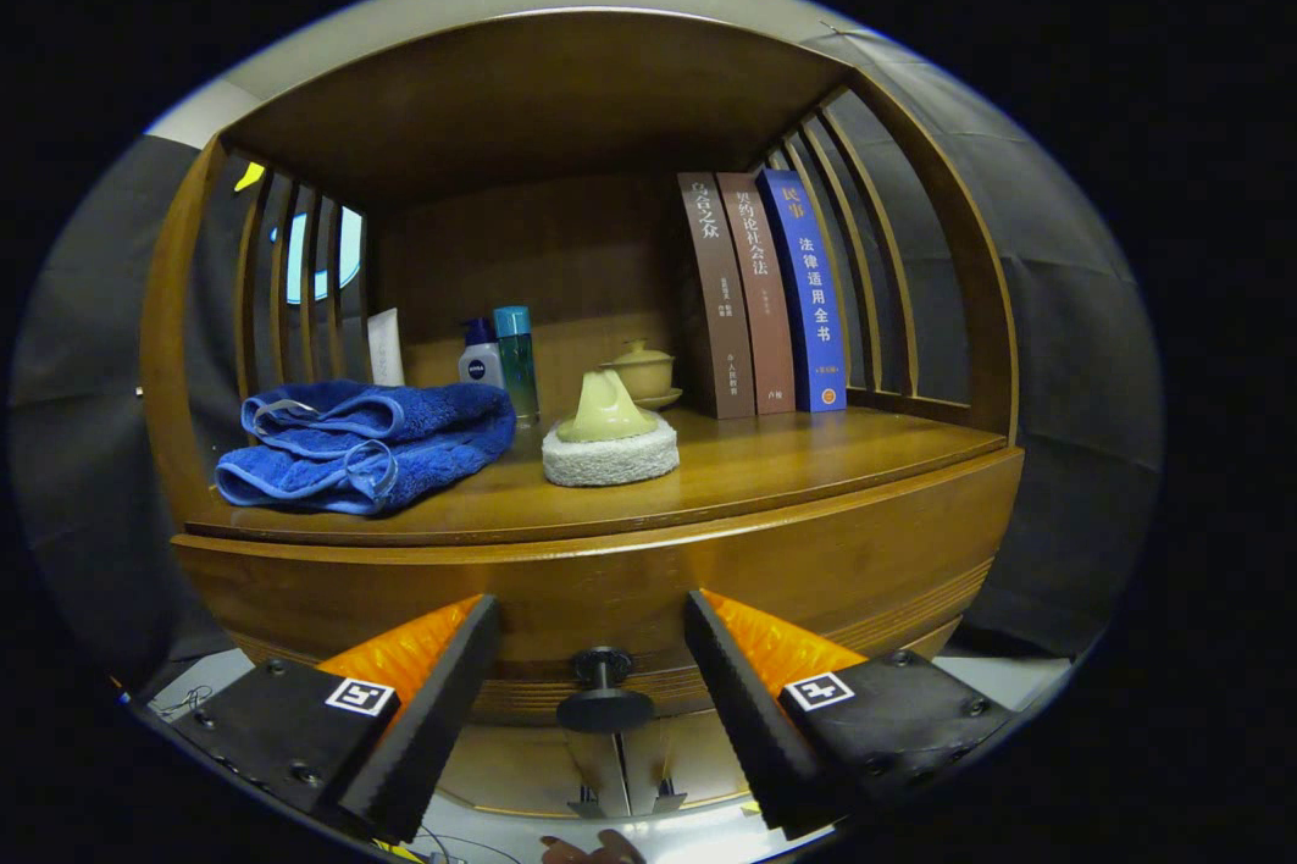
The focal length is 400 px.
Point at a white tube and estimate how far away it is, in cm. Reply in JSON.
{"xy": [383, 322], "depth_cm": 39.3}
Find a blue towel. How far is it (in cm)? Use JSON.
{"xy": [367, 444], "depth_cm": 19.2}
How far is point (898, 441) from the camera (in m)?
0.191
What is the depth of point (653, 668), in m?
0.144
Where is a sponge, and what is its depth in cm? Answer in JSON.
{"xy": [600, 463], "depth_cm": 19.2}
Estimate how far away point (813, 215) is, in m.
0.267
